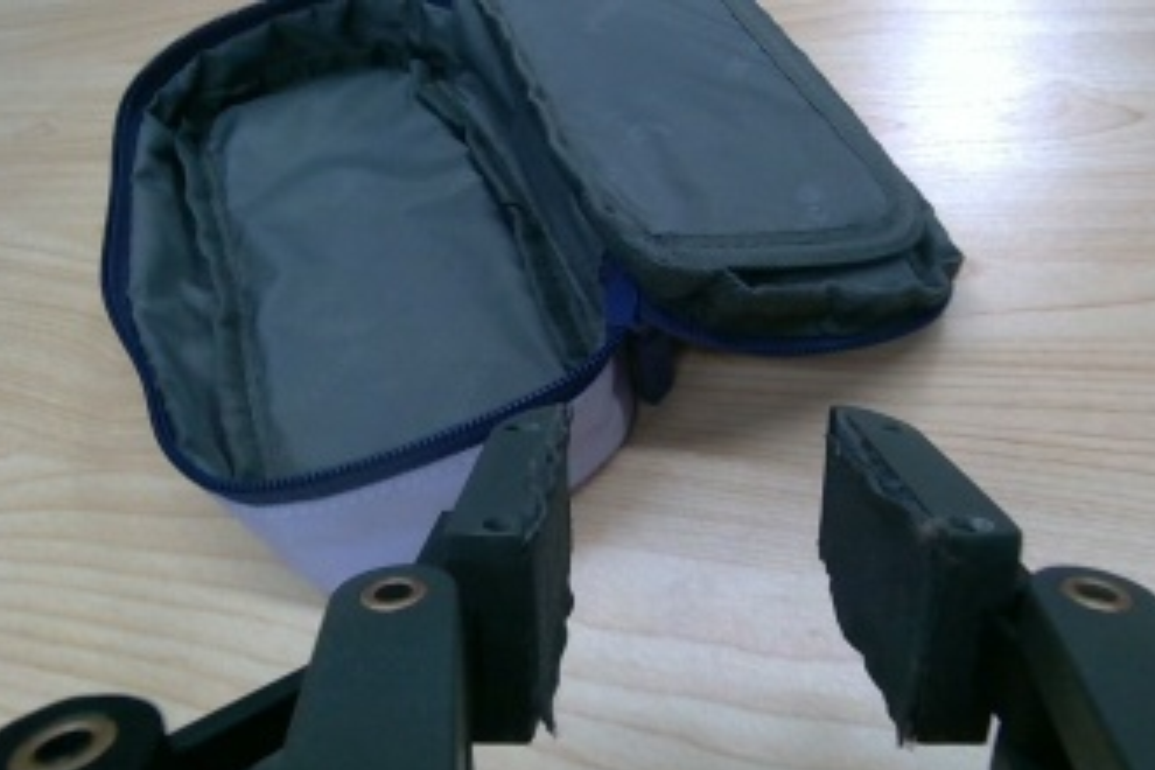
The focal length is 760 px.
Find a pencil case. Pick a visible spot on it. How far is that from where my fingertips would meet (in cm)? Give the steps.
Where the fingertips would meet: at (695, 463), depth: about 11.2 cm
Pencil case: at (460, 201), depth: about 24.4 cm
Forward = object depth - fingertip depth = 24.4 - 11.2 = 13.2 cm
Right of the fingertips: about -6.5 cm
Down from the fingertips: about -7.7 cm
Total distance = sqrt(forward^2 + right^2 + down^2) = sqrt(13.2^2 + (-6.5)^2 + (-7.7)^2) = 16.6 cm
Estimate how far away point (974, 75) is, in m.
0.246
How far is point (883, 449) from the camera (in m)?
0.088
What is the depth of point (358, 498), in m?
0.158
